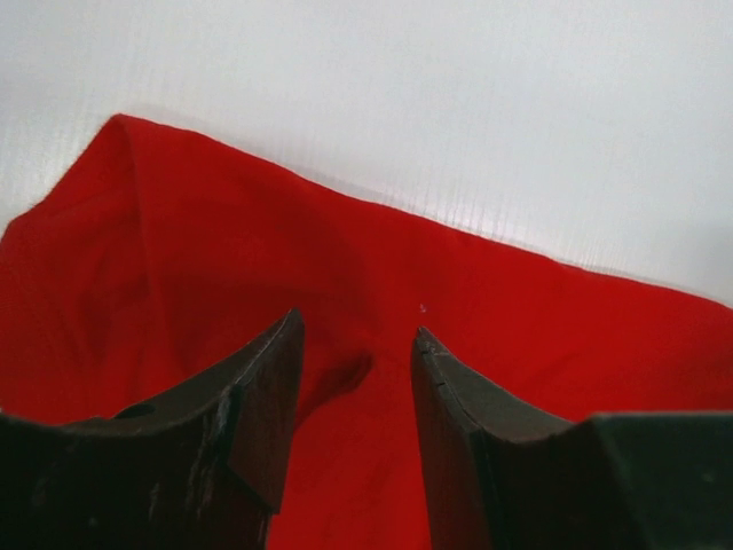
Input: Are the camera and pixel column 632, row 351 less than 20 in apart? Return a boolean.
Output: True
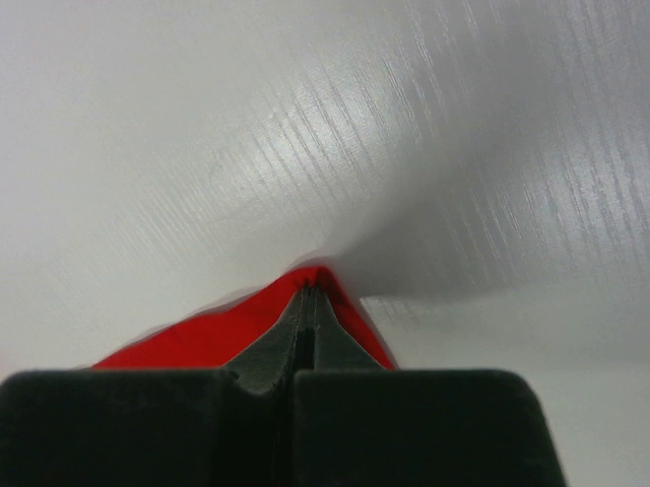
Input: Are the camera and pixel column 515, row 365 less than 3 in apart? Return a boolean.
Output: False
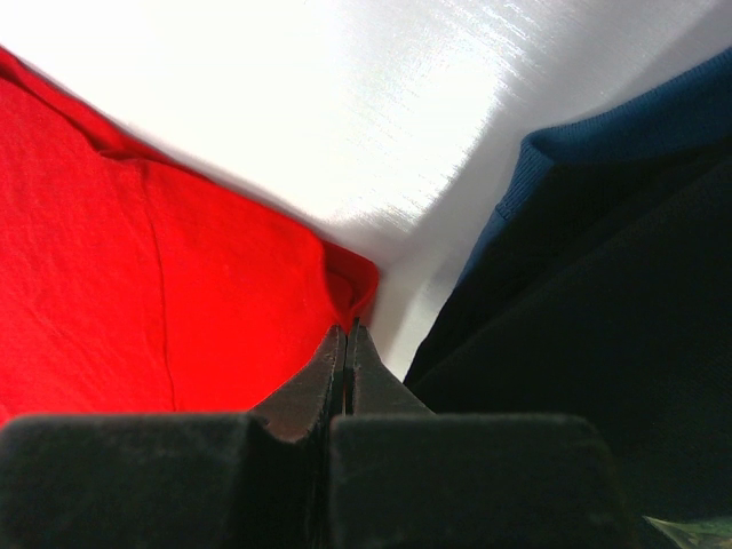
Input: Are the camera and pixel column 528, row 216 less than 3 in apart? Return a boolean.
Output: False
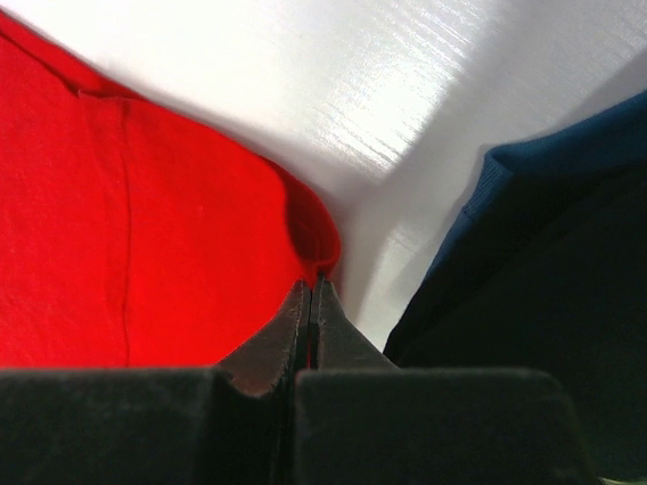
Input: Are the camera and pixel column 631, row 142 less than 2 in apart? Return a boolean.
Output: False
